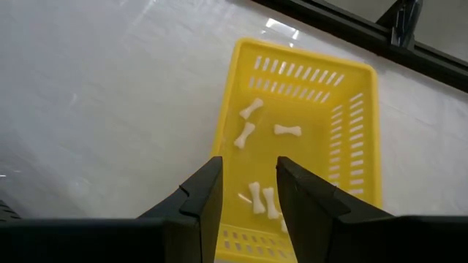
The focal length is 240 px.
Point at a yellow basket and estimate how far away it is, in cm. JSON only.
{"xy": [316, 88], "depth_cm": 21.1}
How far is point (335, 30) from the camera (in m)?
0.263
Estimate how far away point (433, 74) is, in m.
0.257
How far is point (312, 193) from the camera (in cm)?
7.2
